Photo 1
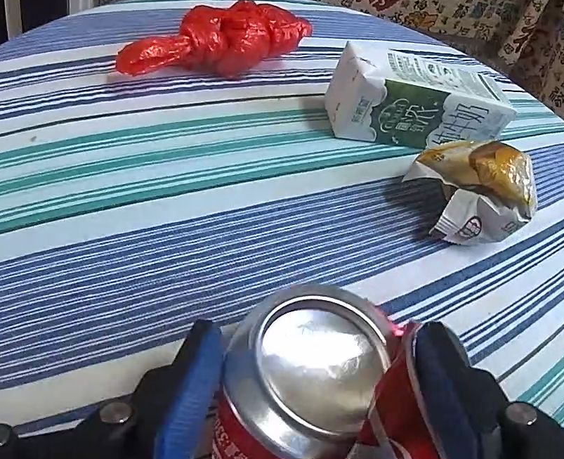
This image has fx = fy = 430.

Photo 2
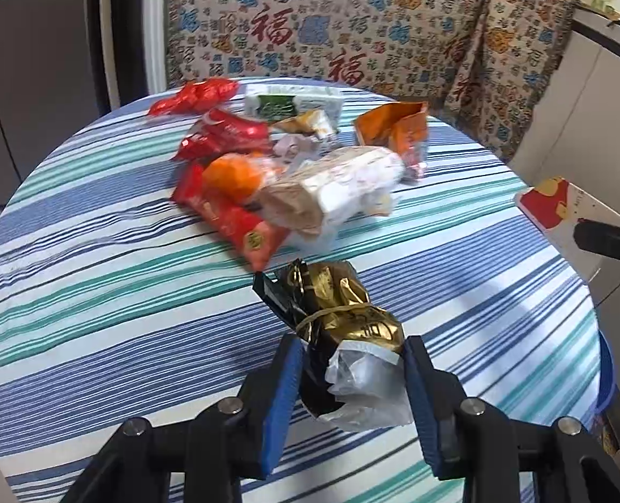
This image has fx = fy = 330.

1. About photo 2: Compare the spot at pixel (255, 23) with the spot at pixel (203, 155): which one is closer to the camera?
spot at pixel (203, 155)
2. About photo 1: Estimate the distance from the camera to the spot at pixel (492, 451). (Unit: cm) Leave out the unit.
6.3
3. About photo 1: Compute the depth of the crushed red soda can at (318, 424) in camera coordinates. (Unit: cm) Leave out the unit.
10.3
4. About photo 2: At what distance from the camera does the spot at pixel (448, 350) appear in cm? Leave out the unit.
21.1
